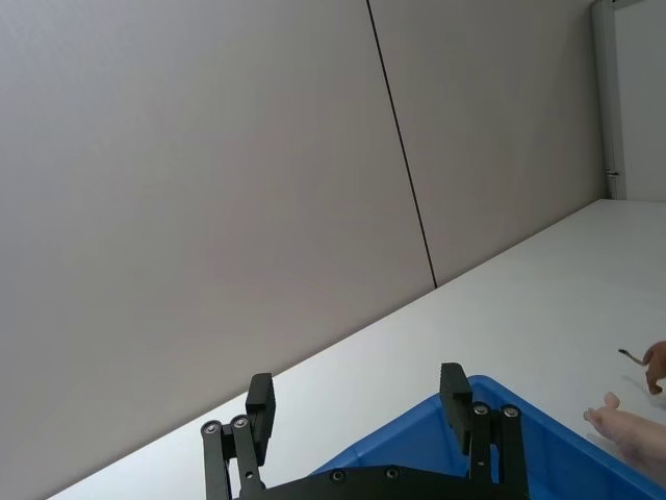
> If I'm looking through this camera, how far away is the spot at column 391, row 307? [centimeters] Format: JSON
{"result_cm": 61.7}
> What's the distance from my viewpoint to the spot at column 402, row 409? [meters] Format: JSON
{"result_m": 0.420}
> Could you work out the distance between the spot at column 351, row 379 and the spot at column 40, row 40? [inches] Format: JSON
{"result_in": 18.8}
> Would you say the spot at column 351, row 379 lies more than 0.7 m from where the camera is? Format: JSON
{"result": false}
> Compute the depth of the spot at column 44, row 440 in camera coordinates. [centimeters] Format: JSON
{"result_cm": 42.9}
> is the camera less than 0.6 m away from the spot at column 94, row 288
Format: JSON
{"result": true}
